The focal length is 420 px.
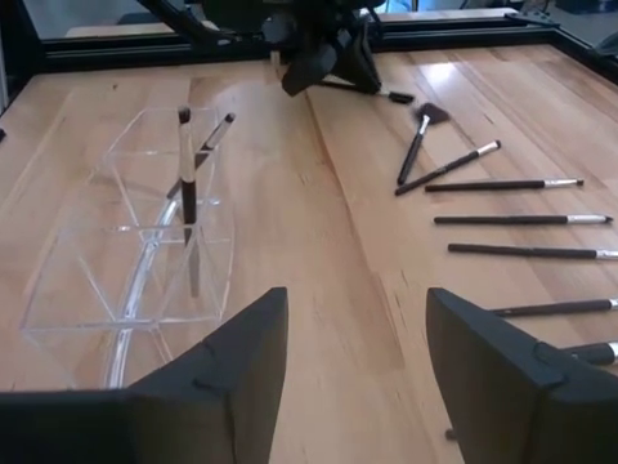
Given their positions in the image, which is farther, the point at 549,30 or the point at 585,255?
the point at 549,30

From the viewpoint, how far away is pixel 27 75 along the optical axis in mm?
523

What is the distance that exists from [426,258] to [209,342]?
0.246 metres

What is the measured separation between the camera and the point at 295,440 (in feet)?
0.683

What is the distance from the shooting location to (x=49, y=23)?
0.562 meters

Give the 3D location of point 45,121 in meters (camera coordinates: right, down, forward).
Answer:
(-0.277, -0.116, 0.445)

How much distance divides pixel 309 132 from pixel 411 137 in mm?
102

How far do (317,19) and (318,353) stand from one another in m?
0.328

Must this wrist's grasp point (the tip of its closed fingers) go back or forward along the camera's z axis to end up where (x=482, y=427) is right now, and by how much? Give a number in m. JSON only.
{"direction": "back", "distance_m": 0.032}

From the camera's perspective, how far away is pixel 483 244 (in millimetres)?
306

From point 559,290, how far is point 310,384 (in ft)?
0.585

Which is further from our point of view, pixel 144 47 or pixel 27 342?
pixel 144 47

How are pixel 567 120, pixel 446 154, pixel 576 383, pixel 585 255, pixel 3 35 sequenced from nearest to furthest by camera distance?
pixel 576 383 < pixel 585 255 < pixel 446 154 < pixel 567 120 < pixel 3 35

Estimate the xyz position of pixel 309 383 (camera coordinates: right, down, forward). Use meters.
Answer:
(0.001, 0.084, 0.230)

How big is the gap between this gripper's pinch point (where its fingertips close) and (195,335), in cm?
17.2

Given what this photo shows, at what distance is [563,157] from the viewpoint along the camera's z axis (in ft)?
1.278

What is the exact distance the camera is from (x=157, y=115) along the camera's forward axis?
0.453 meters

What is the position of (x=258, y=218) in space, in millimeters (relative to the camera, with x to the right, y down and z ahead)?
(-40, -10, 330)

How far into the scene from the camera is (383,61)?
1.825 feet

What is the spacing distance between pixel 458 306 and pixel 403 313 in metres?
0.176

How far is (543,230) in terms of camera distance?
0.317 meters

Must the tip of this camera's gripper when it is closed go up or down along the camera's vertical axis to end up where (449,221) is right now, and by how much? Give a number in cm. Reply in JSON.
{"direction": "up", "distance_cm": 2.8}

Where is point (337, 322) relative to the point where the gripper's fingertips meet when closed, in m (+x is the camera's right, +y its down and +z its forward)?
(0.004, 0.037, 0.149)

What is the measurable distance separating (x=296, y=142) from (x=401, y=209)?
133mm

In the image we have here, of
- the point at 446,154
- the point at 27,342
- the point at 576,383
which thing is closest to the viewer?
the point at 576,383

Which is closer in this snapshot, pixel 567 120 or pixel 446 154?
pixel 446 154

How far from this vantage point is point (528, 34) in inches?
23.69
